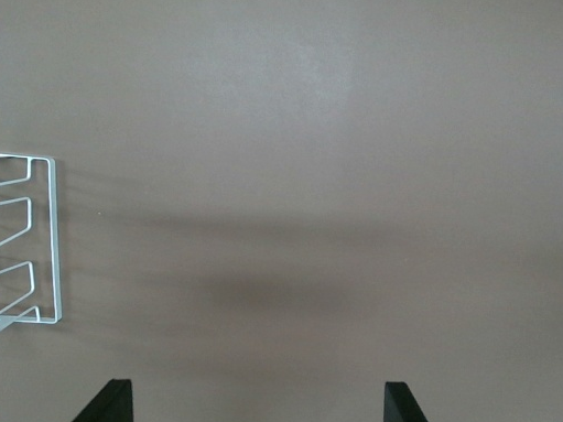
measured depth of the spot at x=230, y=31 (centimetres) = 52.7
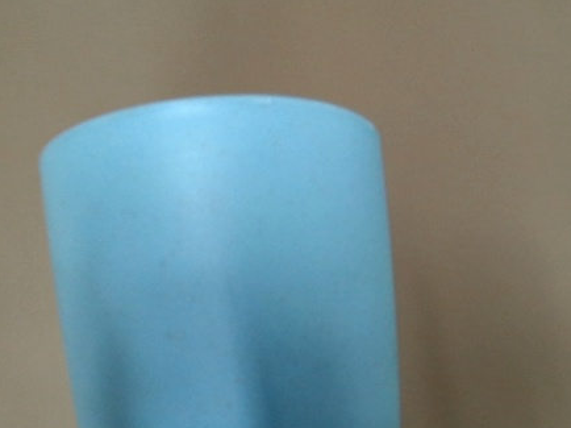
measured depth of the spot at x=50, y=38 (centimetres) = 45.3
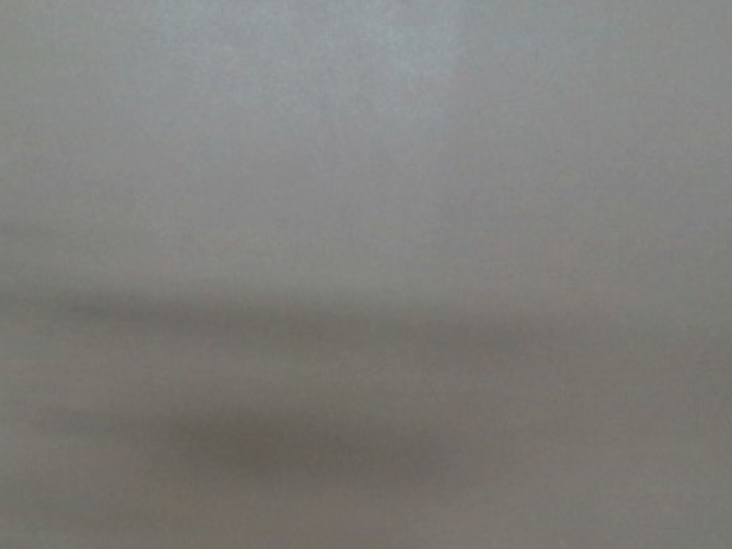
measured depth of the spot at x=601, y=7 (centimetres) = 54.2
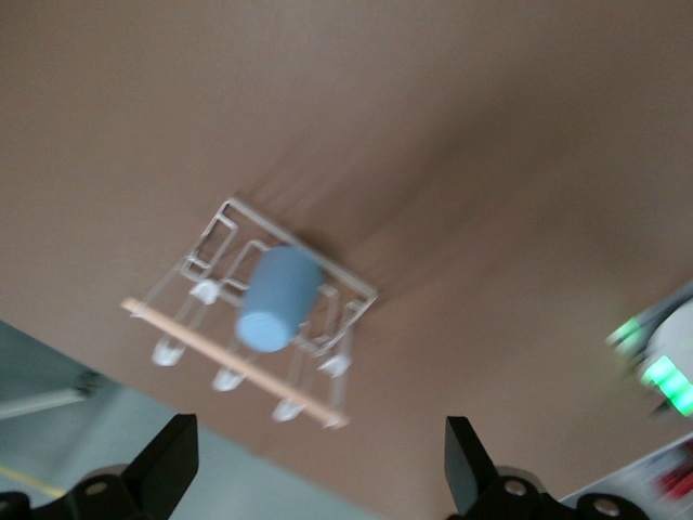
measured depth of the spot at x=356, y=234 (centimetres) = 52.2
